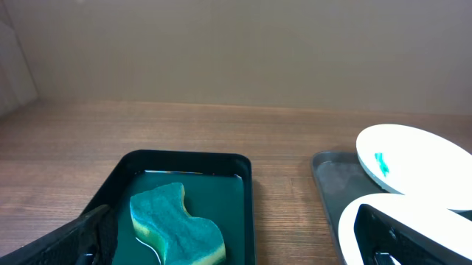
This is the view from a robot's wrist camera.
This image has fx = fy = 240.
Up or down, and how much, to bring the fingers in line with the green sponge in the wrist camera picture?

Down: 13.1 centimetres.

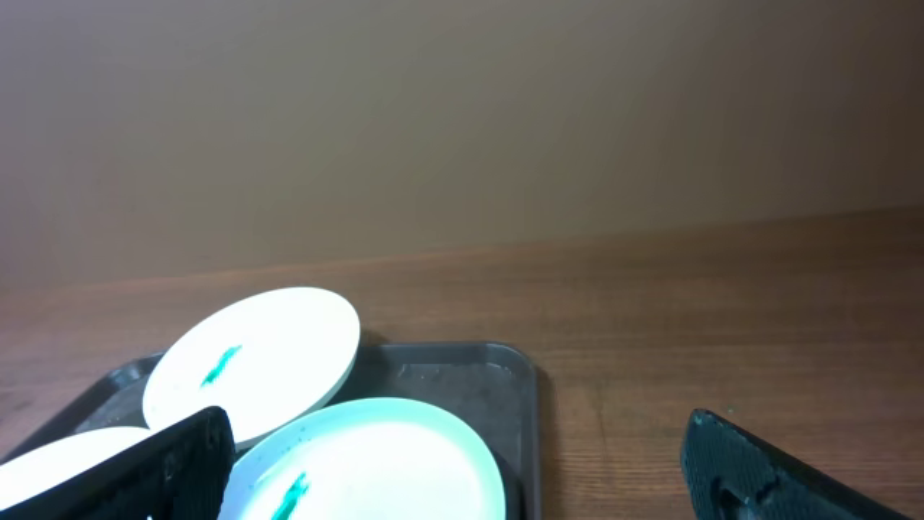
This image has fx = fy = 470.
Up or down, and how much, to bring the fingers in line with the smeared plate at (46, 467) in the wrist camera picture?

Down: 21.3 centimetres.

